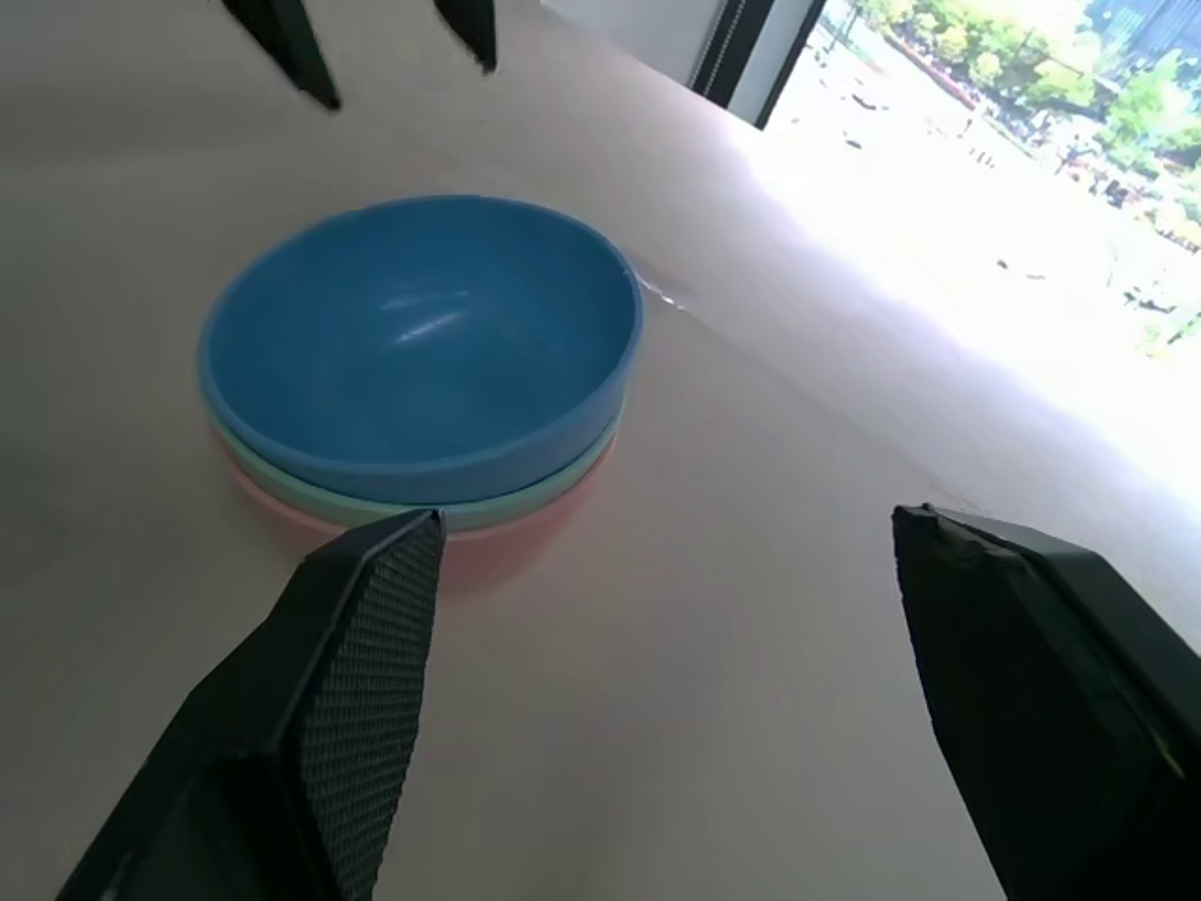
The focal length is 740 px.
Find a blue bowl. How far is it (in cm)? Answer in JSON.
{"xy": [423, 346], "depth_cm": 30.8}
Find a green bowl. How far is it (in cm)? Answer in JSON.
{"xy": [562, 473], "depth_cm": 23.9}
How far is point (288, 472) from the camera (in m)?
0.210
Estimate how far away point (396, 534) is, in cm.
8.6
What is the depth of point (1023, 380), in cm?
53.1
